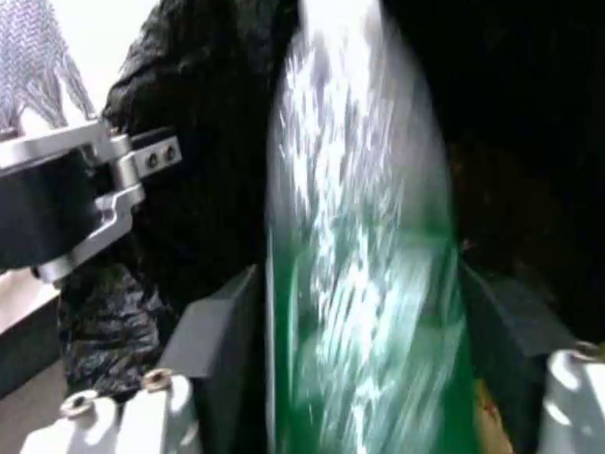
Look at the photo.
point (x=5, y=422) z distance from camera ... 559 mm
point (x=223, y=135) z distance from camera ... 224 mm
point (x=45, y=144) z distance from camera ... 150 mm
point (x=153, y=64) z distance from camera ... 201 mm
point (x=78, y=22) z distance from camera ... 450 mm
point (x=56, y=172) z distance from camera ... 149 mm
